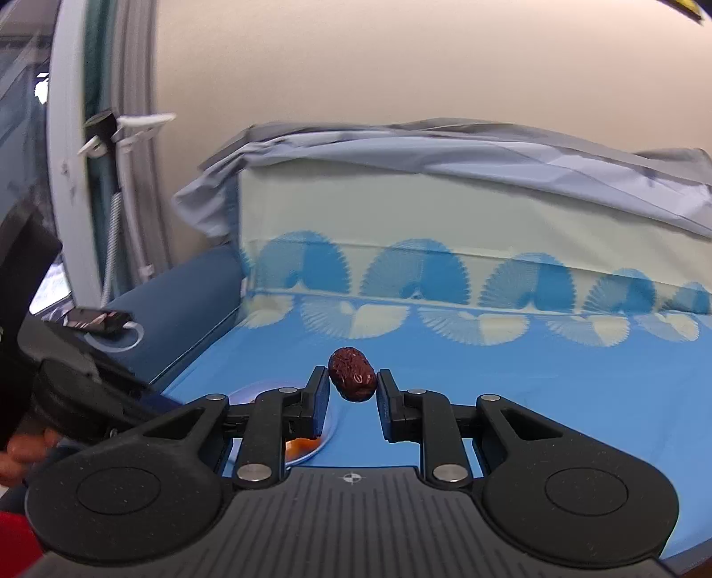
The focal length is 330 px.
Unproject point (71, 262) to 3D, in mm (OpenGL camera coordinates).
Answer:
(-1094, 135, -935)

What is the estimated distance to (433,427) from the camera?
77mm

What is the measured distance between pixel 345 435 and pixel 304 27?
3.685 feet

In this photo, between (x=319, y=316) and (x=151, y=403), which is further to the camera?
(x=319, y=316)

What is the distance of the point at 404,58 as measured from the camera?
2.565ft

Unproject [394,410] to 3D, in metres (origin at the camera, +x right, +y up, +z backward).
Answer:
(0.012, -0.035, -0.100)

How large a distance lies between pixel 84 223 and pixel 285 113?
32.54 inches

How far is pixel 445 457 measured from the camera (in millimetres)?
63

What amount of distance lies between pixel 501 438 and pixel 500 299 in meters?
0.798

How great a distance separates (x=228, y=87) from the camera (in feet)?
2.987

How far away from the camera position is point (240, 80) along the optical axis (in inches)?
35.24

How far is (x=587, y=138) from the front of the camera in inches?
29.10

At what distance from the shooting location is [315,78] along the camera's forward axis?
854 mm

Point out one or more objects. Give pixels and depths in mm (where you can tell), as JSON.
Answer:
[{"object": "plate", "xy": [331, 422]}, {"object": "wrinkled dark red date", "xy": [351, 373], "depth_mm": 138}]

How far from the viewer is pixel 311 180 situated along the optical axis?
0.822 meters

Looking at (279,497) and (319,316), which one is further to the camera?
(319,316)

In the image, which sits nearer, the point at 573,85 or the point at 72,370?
the point at 72,370

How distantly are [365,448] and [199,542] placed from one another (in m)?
0.452
